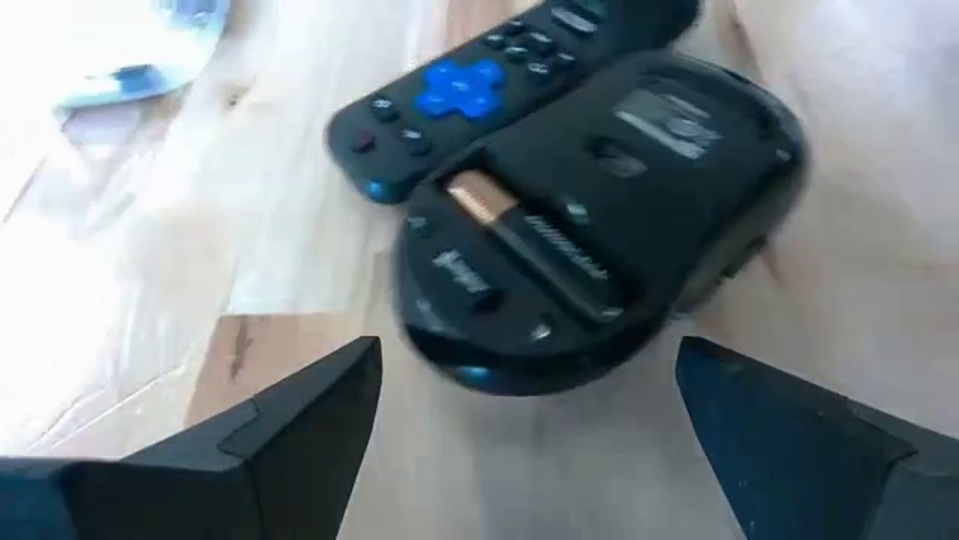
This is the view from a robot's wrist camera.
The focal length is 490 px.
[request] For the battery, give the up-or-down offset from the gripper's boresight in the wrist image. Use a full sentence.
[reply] The up/down offset of the battery from the tool axis, in the gripper's frame, is 2.9 cm up.
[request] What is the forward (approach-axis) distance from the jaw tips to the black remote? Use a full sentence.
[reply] Depth-wise, along the approach, the black remote lies in front of the fingers by 7.2 cm.
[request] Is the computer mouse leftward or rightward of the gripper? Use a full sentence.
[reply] Compared with the jaws, the computer mouse is off to the right.
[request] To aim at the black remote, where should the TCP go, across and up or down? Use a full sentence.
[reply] Aiming the tool tip at the black remote without moving forward requires 0.6 cm to the left and 6.2 cm up.
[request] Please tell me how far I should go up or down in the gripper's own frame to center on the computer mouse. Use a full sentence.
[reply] The tool-frame vertical offset from the gripper line to the computer mouse comes out to 3.1 cm up.
